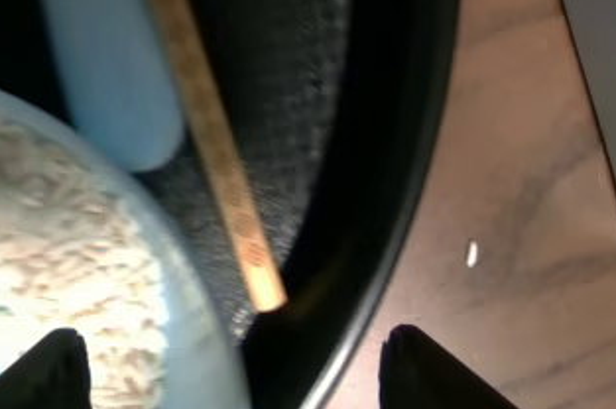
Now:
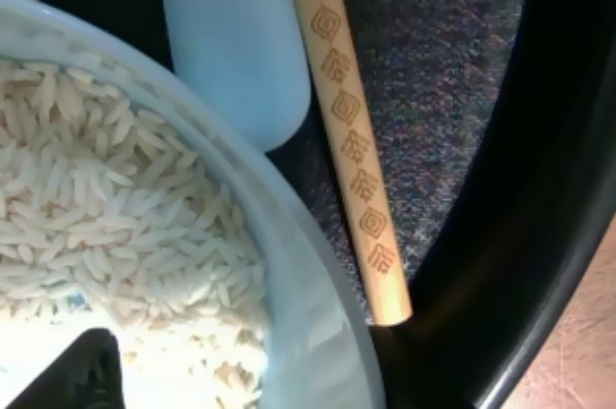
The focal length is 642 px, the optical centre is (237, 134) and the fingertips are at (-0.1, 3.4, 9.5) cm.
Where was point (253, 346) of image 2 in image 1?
[156, 331]
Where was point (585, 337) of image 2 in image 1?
[431, 300]
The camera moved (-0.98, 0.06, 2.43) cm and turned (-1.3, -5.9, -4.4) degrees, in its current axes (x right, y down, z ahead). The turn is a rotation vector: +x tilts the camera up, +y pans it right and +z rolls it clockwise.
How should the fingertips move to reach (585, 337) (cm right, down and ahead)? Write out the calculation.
In image 1: (431, 300)
Lens distortion: small
Corrected for the turn = (431, 300) rotated by (1.3, 5.9, 4.4) degrees = (491, 308)
Parallax in x = 491 - 585 = -94 px
Pixels from centre = 491 - 237 = 254 px
Depth = (focal length * move right - pixels from centre * move ahead) / parallax = (642 * (-0.98) - 254 * 2.43) / (-94) = (-629.16 - 617.22) / (-94) = -1246.38 / (-94) = 13.3 cm
Right of the camera = (x - centre x) * depth / focal length = (585 - 237) * 13.3 / 642 = 7.2 cm
Down from the camera = (y - centre y) * depth / focal length = (337 - 134) * 13.3 / 642 = 4.2 cm
Offset = (right, down, depth) - fingertips = (7.2, 4.2, 13.3) - (-0.1, 3.4, 9.5) = (7.3, 0.8, 3.8) cm
Between the fingers? no
